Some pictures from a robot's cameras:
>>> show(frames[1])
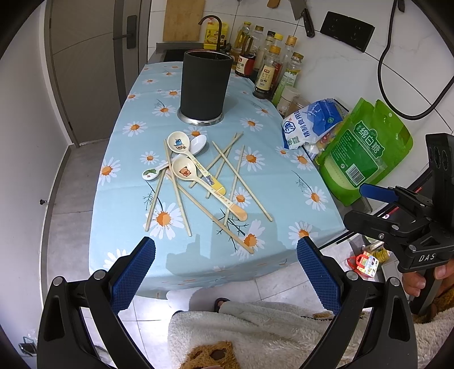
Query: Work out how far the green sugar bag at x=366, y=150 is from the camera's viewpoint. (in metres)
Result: 0.27
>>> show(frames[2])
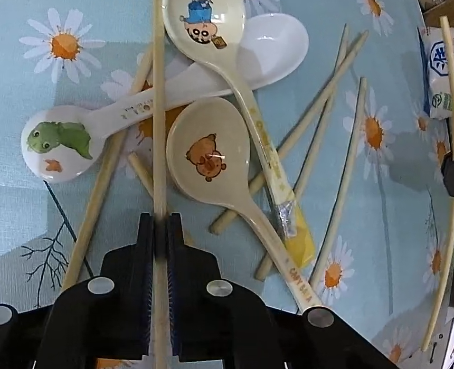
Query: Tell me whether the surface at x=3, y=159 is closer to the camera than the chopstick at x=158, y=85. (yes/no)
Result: yes
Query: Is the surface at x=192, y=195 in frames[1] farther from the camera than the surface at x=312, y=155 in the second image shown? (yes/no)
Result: yes
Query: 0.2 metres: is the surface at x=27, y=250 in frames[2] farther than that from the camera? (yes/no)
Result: no
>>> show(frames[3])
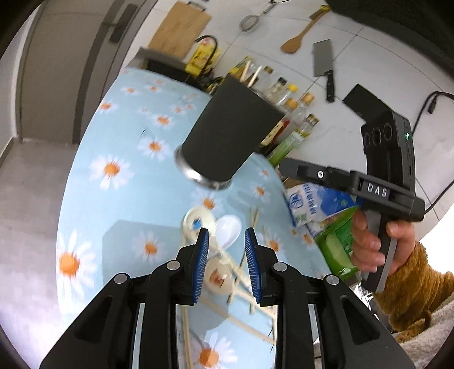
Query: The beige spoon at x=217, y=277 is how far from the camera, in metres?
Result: 0.18
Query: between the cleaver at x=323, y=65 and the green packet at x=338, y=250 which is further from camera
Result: cleaver
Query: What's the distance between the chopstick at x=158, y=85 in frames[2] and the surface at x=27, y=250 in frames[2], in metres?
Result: 0.09
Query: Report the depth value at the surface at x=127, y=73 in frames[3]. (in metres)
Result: 0.42
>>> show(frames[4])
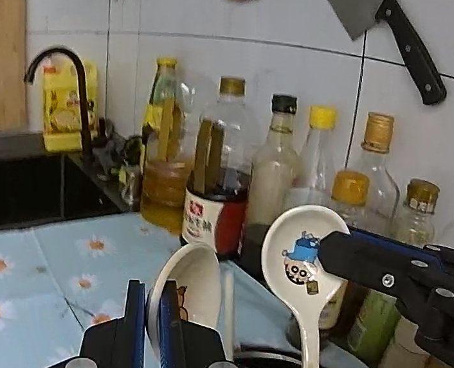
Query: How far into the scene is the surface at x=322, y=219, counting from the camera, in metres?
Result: 0.17
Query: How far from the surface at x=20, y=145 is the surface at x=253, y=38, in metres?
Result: 0.69
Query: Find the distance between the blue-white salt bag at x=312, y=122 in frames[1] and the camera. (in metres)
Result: 0.38
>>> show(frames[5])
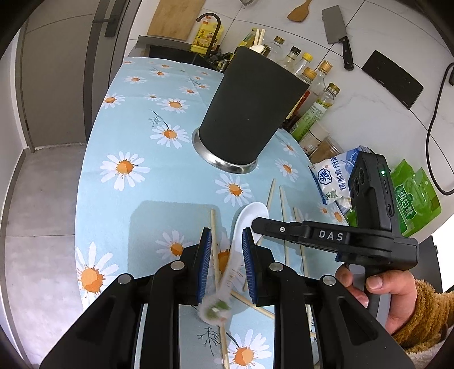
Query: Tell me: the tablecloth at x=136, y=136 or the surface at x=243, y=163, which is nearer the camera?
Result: tablecloth at x=136, y=136
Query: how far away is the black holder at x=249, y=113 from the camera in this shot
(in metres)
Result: 0.20
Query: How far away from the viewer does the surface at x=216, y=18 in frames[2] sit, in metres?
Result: 0.14
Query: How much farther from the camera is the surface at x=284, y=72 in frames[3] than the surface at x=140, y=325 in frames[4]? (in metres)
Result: 0.47
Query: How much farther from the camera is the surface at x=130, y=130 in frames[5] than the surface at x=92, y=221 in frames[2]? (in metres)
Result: 0.10
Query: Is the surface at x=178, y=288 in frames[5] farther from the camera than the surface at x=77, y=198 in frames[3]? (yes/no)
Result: no
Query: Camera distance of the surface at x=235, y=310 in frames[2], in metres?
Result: 0.08
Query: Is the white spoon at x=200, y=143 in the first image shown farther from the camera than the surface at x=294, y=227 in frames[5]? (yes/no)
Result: yes
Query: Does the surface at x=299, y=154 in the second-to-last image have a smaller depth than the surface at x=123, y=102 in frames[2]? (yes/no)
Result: no
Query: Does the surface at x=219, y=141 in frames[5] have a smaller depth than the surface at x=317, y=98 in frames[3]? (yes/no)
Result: yes
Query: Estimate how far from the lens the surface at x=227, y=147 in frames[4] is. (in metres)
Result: 0.54
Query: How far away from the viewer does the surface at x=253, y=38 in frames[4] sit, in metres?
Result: 0.58
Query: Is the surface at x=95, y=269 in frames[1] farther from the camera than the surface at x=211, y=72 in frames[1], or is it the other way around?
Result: surface at x=211, y=72 in frames[1]
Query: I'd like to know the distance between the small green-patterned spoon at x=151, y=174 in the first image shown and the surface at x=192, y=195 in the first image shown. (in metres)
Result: 0.08
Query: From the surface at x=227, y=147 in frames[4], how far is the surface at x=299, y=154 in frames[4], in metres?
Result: 0.11
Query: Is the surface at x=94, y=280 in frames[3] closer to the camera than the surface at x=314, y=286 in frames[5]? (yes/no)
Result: no
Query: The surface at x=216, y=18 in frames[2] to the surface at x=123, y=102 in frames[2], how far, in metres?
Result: 0.06
